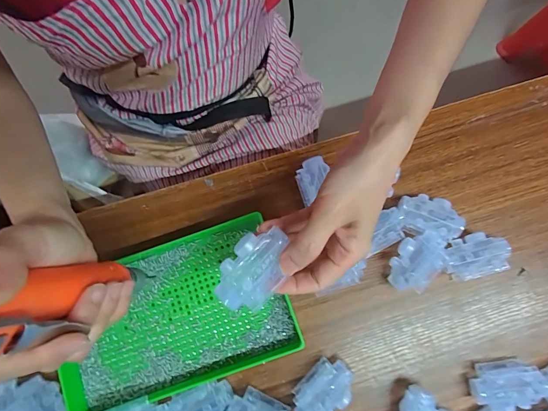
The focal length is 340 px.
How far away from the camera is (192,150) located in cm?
50.7

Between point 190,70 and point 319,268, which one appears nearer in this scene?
point 319,268

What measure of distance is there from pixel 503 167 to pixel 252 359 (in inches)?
14.22

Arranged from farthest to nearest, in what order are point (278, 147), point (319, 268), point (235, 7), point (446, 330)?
point (278, 147) > point (446, 330) > point (235, 7) > point (319, 268)

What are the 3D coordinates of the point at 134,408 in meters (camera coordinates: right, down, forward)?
(-0.134, 0.197, 0.333)

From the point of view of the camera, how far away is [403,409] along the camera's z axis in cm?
33.7

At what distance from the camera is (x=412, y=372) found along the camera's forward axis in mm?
360

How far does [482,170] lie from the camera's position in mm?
390

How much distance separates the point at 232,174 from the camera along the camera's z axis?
0.41 m

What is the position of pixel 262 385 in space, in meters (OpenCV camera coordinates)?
(-0.012, 0.198, 0.371)

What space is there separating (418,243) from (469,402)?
0.599 feet

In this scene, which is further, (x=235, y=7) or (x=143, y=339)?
(x=143, y=339)

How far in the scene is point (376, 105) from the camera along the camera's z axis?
274 mm

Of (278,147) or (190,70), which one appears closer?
(190,70)

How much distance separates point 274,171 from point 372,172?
0.18 meters

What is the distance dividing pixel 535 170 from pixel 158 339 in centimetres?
46.9

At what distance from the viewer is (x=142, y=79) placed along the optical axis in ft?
1.23

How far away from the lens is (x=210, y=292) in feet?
1.25

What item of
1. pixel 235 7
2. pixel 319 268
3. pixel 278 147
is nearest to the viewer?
pixel 319 268

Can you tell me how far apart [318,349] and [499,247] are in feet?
0.73

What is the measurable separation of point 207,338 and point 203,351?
0.047ft

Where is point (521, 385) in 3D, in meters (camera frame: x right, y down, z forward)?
(0.248, 0.180, 0.323)

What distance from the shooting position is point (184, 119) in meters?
0.47
